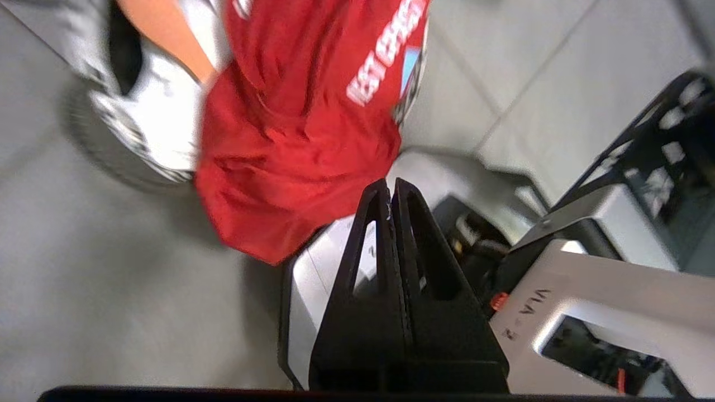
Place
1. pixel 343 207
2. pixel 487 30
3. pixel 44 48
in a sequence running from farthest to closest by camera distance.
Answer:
pixel 487 30 > pixel 44 48 > pixel 343 207

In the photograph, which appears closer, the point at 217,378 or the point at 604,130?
the point at 217,378

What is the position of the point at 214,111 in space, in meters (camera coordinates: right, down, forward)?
(-0.128, -0.085, 0.328)

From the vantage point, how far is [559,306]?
0.965ft

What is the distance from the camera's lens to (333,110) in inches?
14.54

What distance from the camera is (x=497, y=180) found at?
23.23 inches

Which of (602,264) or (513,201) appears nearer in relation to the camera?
(602,264)

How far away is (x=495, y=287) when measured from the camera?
0.373 meters

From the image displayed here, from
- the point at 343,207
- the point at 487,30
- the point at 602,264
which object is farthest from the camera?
the point at 487,30

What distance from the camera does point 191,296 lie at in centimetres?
63.7

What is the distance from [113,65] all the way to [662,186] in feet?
1.964

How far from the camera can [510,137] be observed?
91.3 cm

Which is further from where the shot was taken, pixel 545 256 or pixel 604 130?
pixel 604 130

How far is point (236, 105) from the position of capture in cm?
33.1

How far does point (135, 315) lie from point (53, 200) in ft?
0.725

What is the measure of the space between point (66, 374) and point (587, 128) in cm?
129.1

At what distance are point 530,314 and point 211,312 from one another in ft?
1.786

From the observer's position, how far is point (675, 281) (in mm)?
250

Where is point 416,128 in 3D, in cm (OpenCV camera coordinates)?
(13.7, -17.3, 81.5)

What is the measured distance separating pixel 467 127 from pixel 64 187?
804mm

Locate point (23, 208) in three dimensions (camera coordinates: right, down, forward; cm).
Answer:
(-49.9, 0.4, 54.3)

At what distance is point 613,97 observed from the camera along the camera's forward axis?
3.414ft

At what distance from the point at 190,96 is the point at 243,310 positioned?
45.2 centimetres
